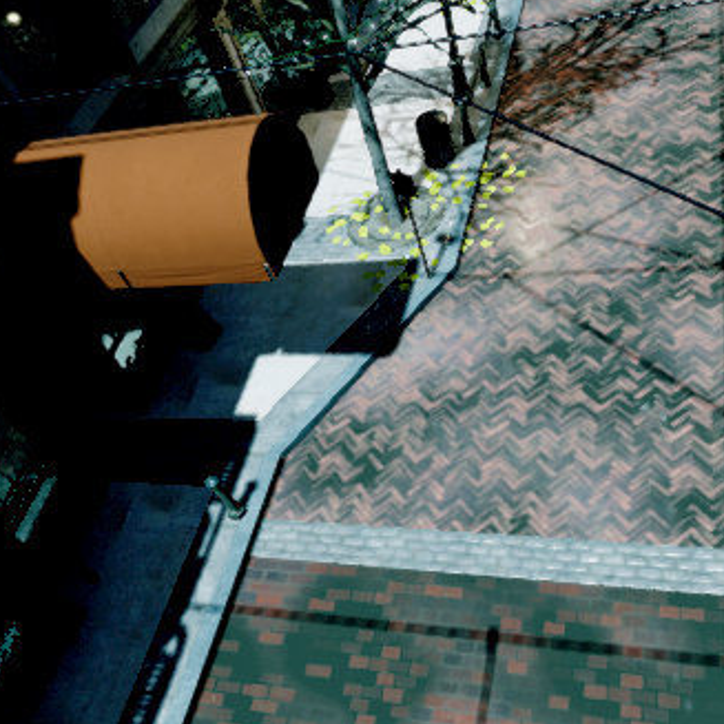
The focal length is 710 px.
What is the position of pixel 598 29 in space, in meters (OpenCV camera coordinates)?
(5.28, -7.08, 16.74)

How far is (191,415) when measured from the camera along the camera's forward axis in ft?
39.4

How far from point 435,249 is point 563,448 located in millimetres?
4913

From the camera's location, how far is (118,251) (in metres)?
9.00

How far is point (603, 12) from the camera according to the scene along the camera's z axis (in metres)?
17.2

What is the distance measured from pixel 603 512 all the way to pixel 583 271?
15.1ft

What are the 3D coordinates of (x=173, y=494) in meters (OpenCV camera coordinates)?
(-2.84, 2.09, 10.92)

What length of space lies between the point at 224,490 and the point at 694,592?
6269 mm

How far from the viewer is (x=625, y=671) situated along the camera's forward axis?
23.7 ft

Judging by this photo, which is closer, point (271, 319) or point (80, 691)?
point (80, 691)

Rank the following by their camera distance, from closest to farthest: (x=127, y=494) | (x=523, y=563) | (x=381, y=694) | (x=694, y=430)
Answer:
(x=381, y=694) < (x=523, y=563) < (x=694, y=430) < (x=127, y=494)

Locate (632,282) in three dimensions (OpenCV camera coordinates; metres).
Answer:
(4.31, -1.20, 11.31)

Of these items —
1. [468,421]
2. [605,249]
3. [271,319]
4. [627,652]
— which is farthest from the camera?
[271,319]

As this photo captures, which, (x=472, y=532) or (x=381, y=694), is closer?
(x=381, y=694)

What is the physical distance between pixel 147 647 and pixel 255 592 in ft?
5.16

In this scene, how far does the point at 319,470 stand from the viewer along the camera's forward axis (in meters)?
10.6

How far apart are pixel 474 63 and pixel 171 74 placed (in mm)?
6787

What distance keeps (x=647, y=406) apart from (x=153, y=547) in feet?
24.1

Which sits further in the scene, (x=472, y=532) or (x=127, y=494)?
(x=127, y=494)

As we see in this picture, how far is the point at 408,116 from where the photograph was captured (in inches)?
643

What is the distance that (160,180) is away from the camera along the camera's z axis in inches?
338

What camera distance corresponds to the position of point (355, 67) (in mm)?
11956

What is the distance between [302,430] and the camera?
36.2ft
